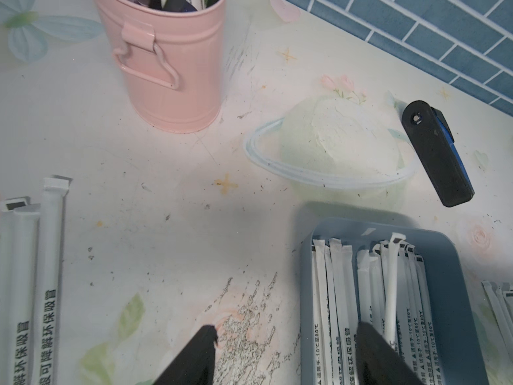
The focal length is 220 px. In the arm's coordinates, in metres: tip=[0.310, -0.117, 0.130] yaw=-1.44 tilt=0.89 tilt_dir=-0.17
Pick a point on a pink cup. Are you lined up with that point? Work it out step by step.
Pink cup: pixel (167, 46)
Where the gripper would land, going straight down: (238, 308)
Gap right in the picture ≈ -0.074 m
Gap up in the picture ≈ 0.161 m
Picture right, in the arm's axes = (cos(yaw), sin(yaw)) = (cos(-1.44), sin(-1.44)) = (0.130, -0.991)
Picture up, in the arm's axes = (-sin(yaw), cos(yaw)) = (0.991, 0.130)
Move = gap right * picture right + gap up * picture up = -0.074 * (0.130, -0.991) + 0.161 * (0.991, 0.130) = (0.150, 0.094) m
Goal = tip + move = (0.310, -0.117) + (0.150, 0.094) = (0.460, -0.023) m
Distance to move = sqrt(0.150^2 + 0.094^2) = 0.177 m
Lined up (within 0.02 m)? 0.177 >= 0.02, so no
